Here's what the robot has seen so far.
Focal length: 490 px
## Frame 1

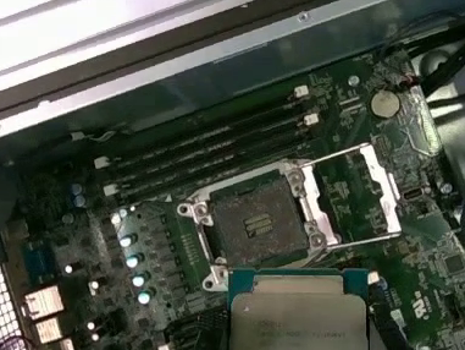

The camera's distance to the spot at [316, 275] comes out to 0.165 meters.
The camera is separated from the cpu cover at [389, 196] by 0.293 meters.
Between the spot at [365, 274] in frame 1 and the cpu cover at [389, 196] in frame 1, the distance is 0.140 meters.
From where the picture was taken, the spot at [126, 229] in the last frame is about 0.356 meters away.
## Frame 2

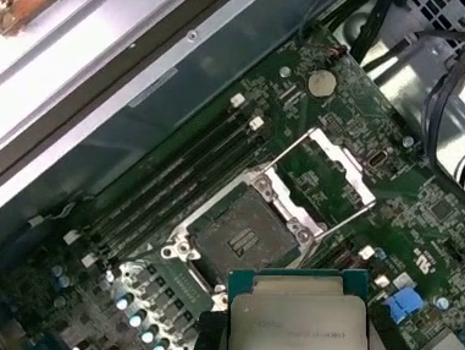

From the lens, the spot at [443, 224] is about 0.334 meters away.
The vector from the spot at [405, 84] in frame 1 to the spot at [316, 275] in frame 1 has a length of 0.217 meters.
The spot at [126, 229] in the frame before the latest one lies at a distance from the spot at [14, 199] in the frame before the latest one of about 0.077 meters.
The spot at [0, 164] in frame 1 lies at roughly 0.303 meters from the camera.
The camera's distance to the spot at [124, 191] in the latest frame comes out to 0.353 meters.
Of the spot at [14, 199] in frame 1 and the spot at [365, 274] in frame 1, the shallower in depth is the spot at [365, 274] in frame 1.
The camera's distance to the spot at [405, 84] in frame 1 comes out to 0.333 meters.
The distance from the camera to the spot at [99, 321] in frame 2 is 0.354 meters.
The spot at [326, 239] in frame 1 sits 0.333 meters from the camera.
